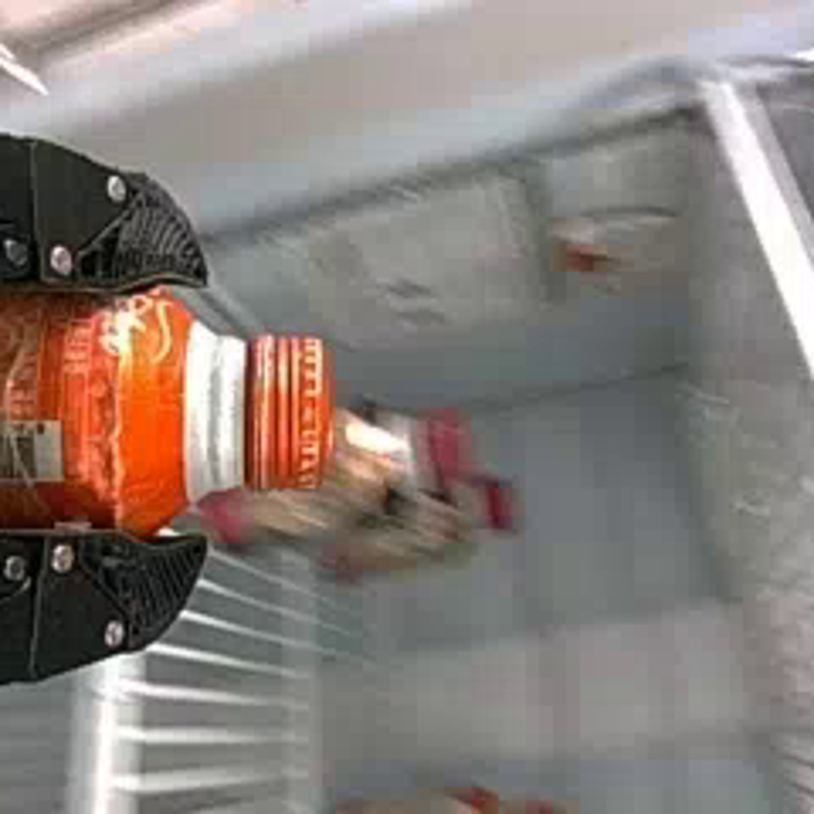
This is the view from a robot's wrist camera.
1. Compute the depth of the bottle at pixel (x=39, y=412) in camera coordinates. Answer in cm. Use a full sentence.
The camera is separated from the bottle at pixel (x=39, y=412) by 13.8 cm.
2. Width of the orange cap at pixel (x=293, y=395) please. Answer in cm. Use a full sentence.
The orange cap at pixel (x=293, y=395) has a width of 1.8 cm.
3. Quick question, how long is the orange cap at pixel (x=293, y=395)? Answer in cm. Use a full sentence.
Along its longest axis, the orange cap at pixel (x=293, y=395) measures 3.4 cm.
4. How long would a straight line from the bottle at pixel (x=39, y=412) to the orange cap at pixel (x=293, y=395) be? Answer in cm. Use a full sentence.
distance from the bottle at pixel (x=39, y=412) to the orange cap at pixel (x=293, y=395) is roughly 5.0 cm
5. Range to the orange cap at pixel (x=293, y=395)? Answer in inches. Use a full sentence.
The depth of the orange cap at pixel (x=293, y=395) is 6.4 in.
